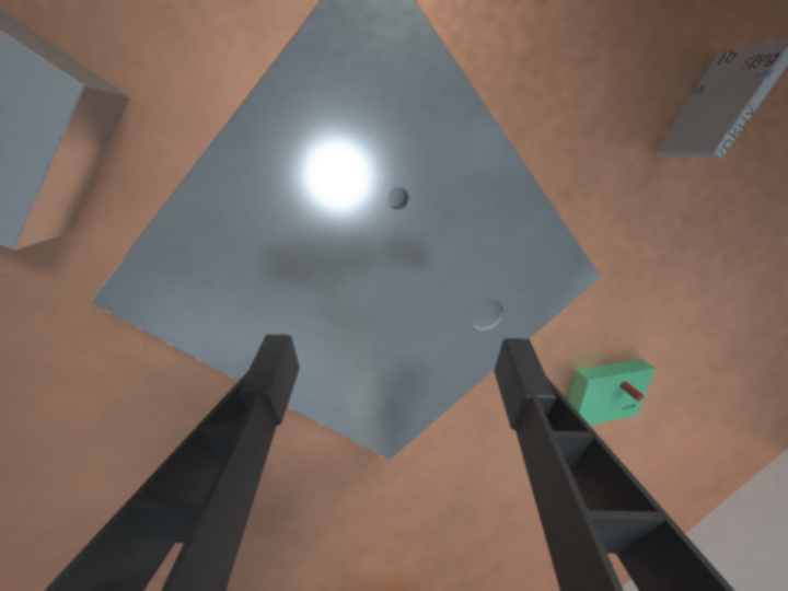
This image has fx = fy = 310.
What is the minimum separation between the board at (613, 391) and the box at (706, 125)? approx. 16.7 cm
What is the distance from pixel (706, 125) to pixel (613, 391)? approx. 20.1 cm
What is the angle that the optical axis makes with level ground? approx. 63 deg
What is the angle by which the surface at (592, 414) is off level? approx. 0 deg
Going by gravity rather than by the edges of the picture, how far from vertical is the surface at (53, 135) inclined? approx. 89 deg
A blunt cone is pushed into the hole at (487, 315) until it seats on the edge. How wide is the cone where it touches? approx. 2.2 cm
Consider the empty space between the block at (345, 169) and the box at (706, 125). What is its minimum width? approx. 7.6 cm
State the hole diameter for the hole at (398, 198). approx. 1.1 cm
